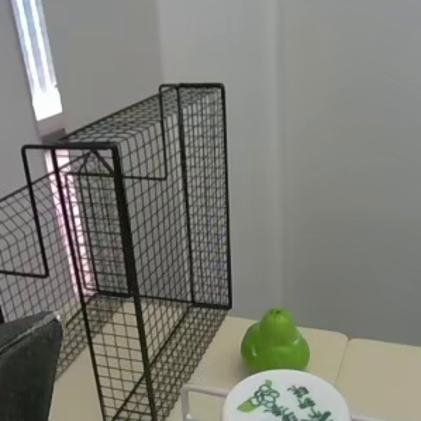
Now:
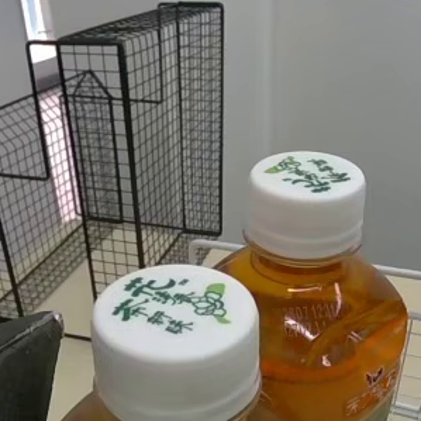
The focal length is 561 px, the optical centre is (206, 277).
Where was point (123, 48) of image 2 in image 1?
[118, 150]
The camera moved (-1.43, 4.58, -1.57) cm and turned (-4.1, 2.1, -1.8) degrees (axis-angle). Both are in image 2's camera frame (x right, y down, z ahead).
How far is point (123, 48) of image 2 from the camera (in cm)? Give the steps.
Same point in image 1: (118, 150)
Lens distortion: small
Without the rotation = (118, 150) rotated by (4.1, -2.1, 1.8) degrees = (100, 103)
Disparity in y = 103 - 48 = 55 px
Pixels from centre = 103 - 277 = -174 px
Depth = (focal length × move down - pixels from centre × move ahead) / disparity = (561 × 4.58 - (-174) × (-1.57)) / 55 = (2569.38 - 273.18) / 55 = 2296.2 / 55 = 41.7 cm
